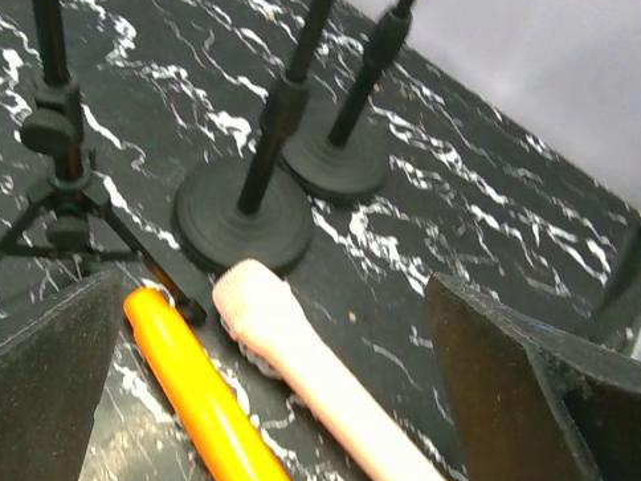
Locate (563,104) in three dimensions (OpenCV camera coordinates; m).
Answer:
(0.258, -0.146, 0.566)

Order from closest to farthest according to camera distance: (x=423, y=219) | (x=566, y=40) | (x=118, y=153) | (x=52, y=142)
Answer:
(x=52, y=142) → (x=118, y=153) → (x=423, y=219) → (x=566, y=40)

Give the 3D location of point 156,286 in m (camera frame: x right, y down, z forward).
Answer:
(-0.113, 0.032, 0.352)

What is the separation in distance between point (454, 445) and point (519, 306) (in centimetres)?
13.9

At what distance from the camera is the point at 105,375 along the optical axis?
135 millimetres

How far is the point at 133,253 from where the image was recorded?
1.003 ft

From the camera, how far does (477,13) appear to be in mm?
561

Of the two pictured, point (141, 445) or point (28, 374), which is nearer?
point (28, 374)

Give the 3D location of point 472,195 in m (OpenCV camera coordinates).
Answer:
(0.142, -0.043, 0.498)

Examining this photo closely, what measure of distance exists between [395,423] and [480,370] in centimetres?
23.0

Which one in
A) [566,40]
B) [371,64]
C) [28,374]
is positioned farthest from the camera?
[566,40]

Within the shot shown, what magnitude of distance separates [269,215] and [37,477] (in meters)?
0.303

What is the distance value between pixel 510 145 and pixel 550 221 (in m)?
0.095

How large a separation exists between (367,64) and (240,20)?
8.69 inches

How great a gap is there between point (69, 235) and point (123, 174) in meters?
0.140

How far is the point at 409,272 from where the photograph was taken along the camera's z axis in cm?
42.8

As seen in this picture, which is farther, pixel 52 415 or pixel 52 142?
pixel 52 142

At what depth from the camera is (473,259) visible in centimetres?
45.7

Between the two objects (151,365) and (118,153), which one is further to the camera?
(118,153)

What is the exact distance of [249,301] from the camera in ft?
1.059

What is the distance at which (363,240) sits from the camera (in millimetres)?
429

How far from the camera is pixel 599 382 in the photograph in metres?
0.077

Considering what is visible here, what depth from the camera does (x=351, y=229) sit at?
0.431 metres
